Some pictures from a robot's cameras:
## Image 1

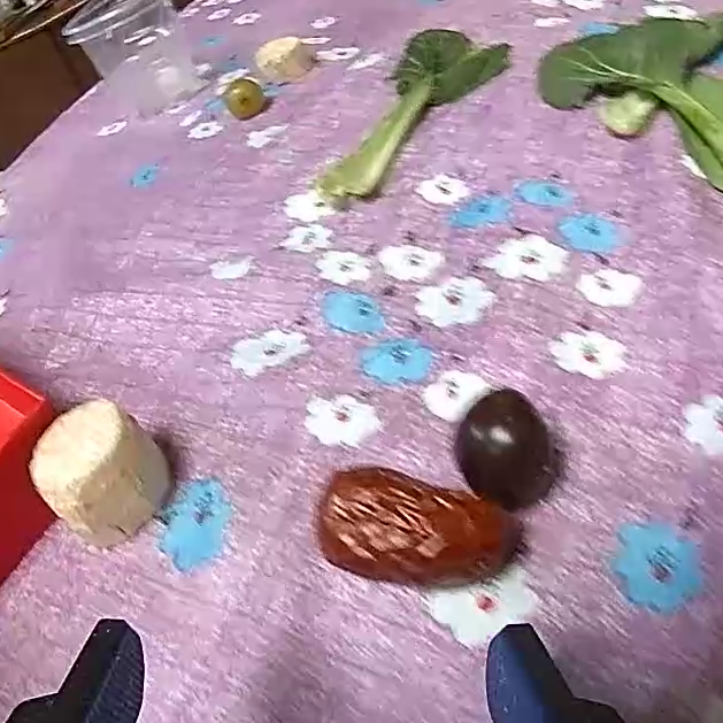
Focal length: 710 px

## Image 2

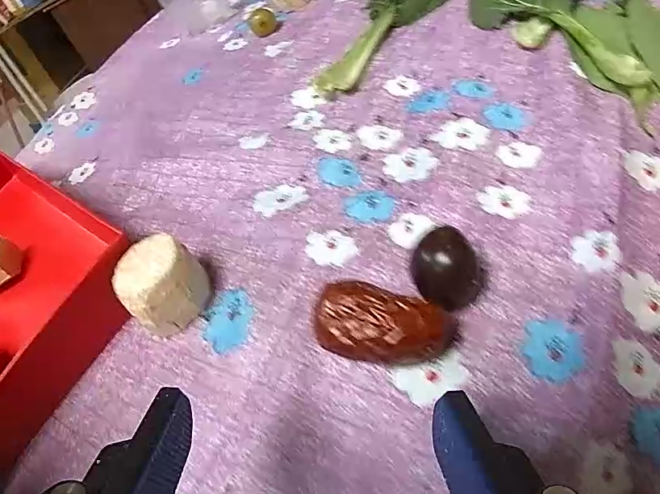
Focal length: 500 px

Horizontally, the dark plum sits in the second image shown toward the right.
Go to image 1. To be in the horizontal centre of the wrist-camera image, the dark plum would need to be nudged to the left.
